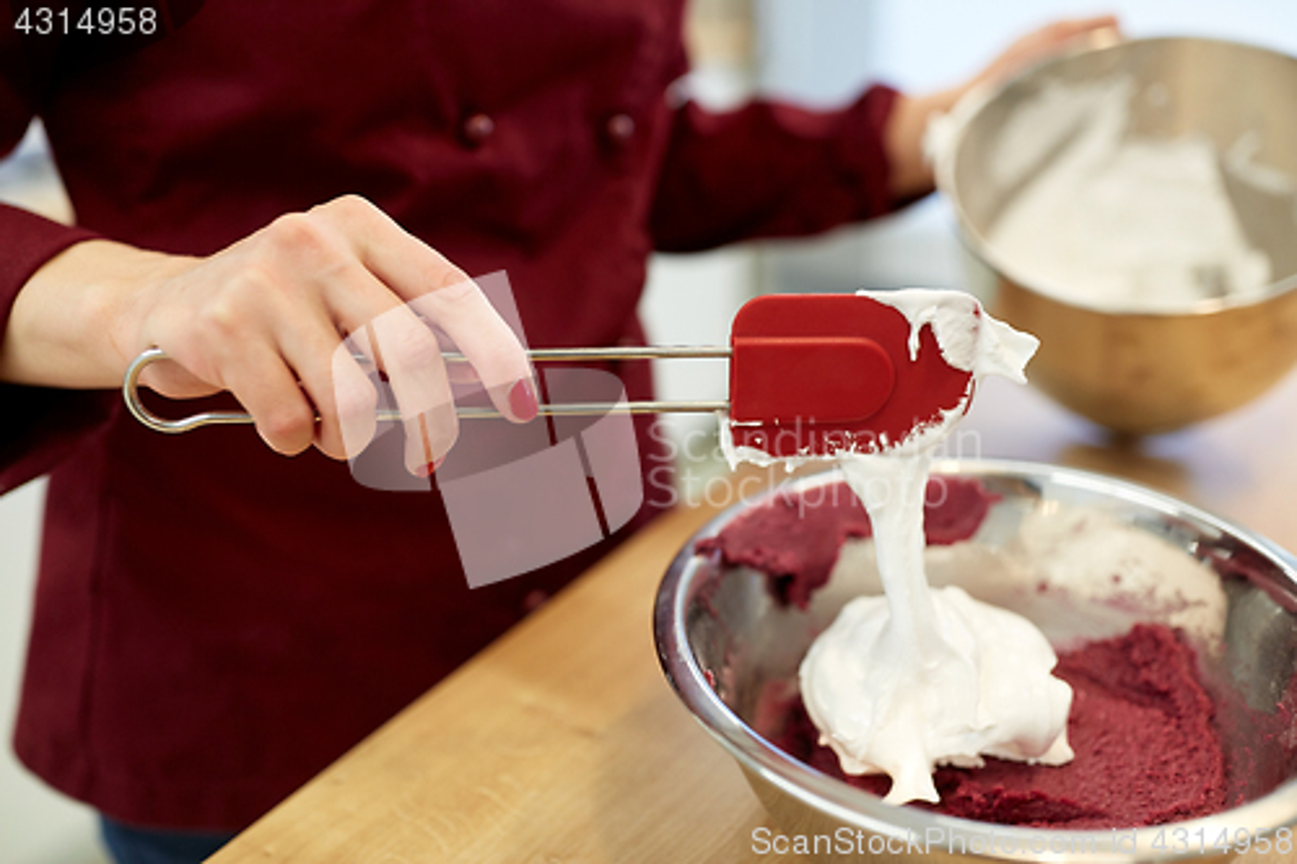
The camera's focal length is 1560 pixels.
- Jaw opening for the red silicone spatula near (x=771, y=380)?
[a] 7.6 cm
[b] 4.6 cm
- b
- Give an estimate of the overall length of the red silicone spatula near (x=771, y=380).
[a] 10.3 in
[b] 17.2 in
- a
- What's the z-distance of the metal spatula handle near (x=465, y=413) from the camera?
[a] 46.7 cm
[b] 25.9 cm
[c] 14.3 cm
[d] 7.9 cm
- a
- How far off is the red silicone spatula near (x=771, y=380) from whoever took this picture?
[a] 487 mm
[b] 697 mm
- a
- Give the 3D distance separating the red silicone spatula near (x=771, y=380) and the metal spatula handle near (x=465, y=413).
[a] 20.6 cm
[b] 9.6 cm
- b
